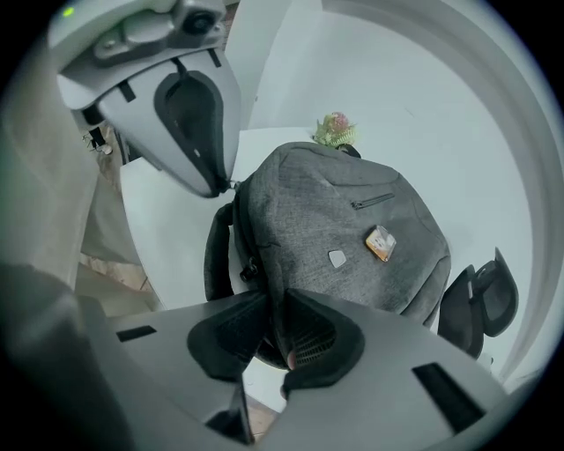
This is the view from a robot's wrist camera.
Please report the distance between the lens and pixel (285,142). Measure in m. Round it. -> 0.31 meters
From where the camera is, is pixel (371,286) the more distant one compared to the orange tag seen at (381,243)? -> no
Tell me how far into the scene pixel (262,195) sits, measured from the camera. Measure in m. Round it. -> 0.12 meters
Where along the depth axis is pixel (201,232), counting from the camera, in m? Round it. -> 0.13 meters
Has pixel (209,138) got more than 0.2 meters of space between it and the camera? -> no
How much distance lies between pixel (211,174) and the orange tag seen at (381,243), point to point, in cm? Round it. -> 23 centimeters
